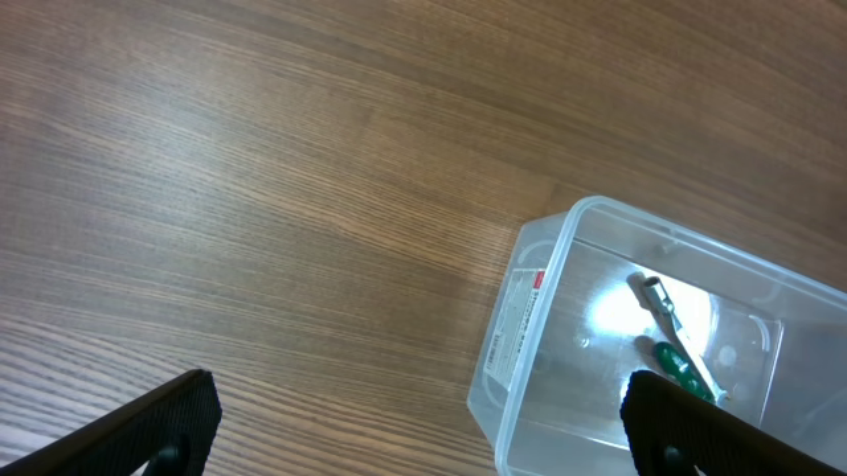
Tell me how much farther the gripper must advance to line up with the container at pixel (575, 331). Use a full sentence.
Counting only the direction the gripper points, the container at pixel (575, 331) is ahead of the jaw tips by 0.226 m.
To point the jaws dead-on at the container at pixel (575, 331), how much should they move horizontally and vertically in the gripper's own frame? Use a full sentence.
In the gripper frame, pointing the fingers straight at the container at pixel (575, 331) calls for a shift of 0.129 m to the right and 0.160 m down.
